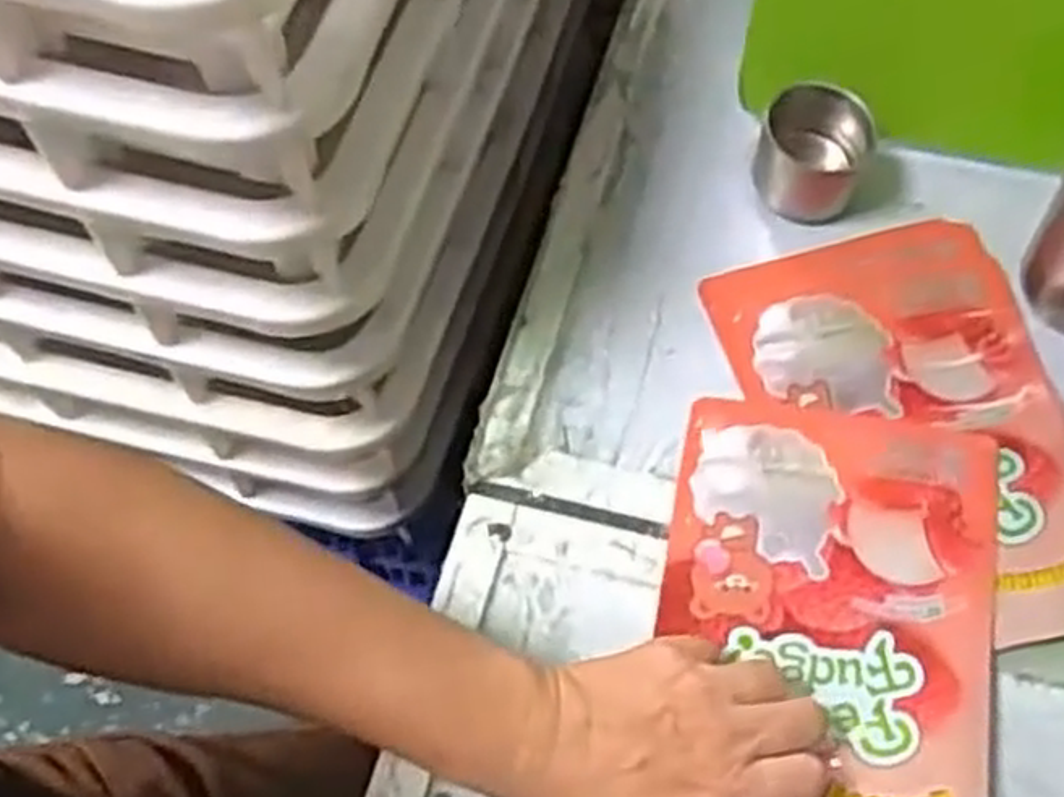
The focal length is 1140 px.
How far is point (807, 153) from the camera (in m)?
0.61
